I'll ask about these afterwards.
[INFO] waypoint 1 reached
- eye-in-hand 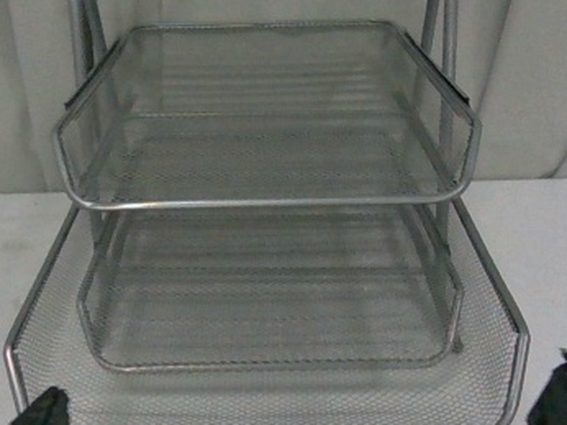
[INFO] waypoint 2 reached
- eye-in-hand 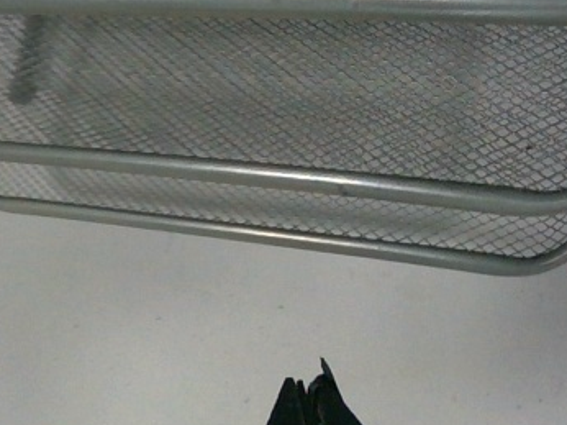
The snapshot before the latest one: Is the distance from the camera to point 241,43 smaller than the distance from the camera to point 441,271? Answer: no
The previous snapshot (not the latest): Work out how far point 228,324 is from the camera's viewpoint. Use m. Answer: 0.539 m
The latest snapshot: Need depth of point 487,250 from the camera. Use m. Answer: 0.252 m
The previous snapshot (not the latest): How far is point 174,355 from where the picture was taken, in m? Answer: 0.504 m
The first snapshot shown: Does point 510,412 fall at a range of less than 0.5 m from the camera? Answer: yes
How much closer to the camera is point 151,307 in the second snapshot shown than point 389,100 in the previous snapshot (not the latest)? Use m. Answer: 0.431 m
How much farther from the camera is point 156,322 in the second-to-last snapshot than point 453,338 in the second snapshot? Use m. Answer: 0.293 m
